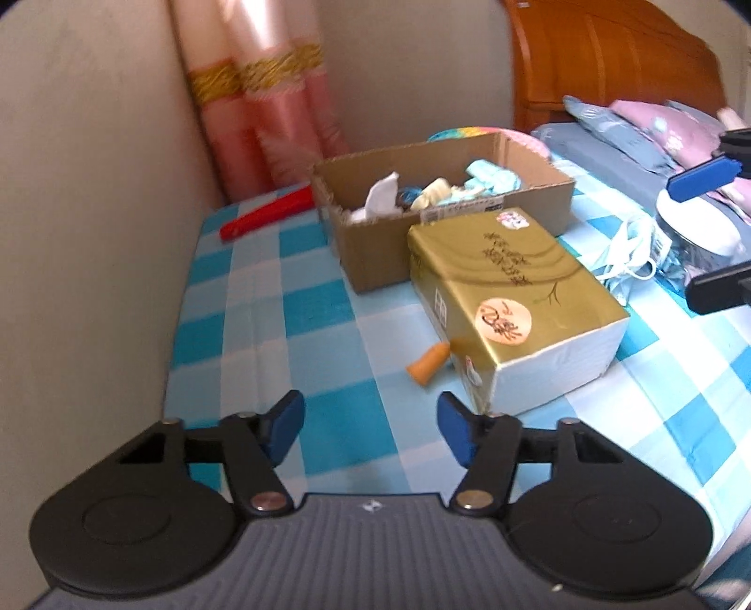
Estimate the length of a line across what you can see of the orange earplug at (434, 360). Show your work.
Actual span ≈ 2.9 cm
Endpoints: (413, 378), (450, 348)
Apparent span = √((450 - 413)² + (378 - 348)²) = 48 px
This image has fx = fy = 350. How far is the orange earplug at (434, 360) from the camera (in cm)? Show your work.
Depth = focal length · actual span / apparent span = 350 · 2.9 / 48 = 21.1 cm
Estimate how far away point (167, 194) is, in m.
0.331
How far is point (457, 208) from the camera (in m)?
0.251
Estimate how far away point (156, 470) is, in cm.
6.0
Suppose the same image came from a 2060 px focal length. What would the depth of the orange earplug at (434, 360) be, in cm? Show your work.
Depth = focal length · actual span / apparent span = 2060 · 2.9 / 48 = 124.5 cm
